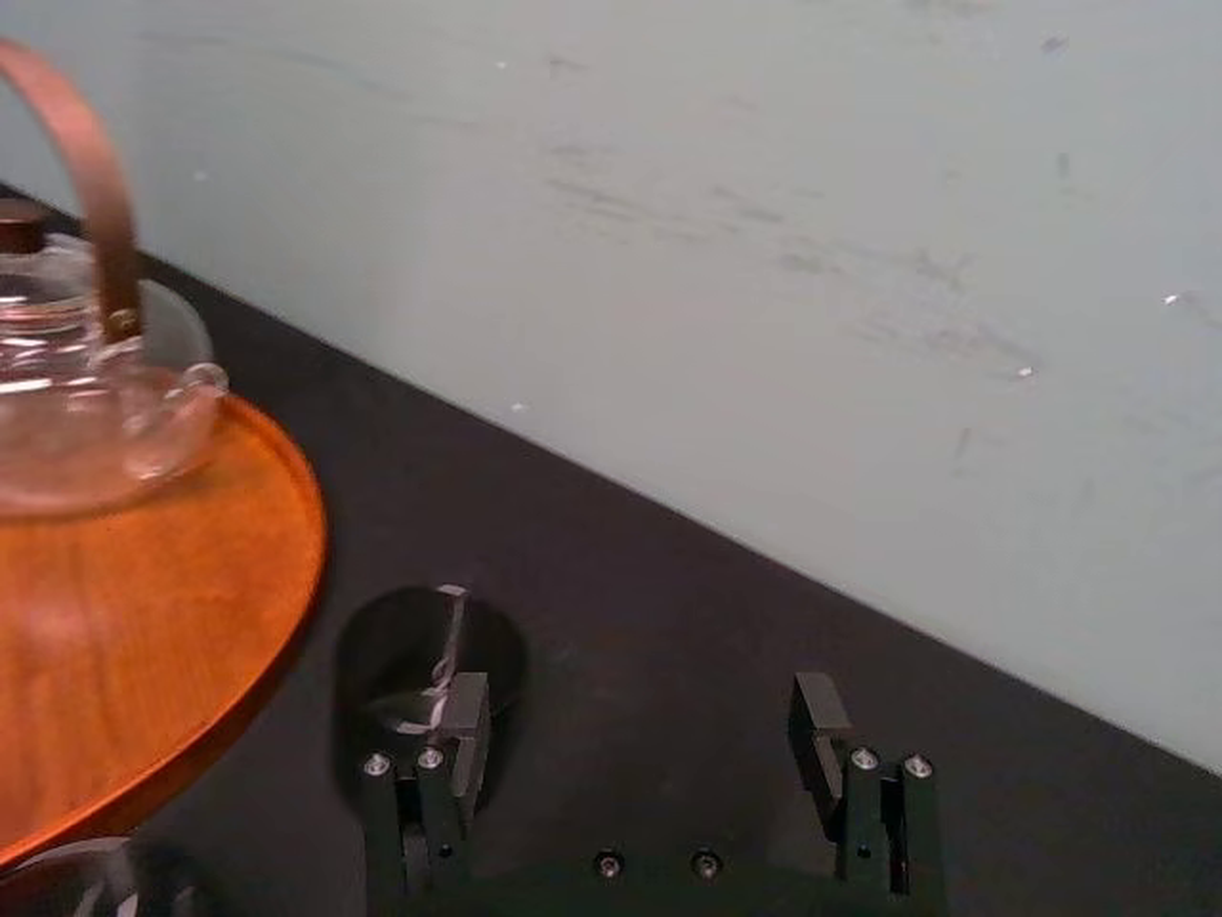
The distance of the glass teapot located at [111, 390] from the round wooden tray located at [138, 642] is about 109 mm.
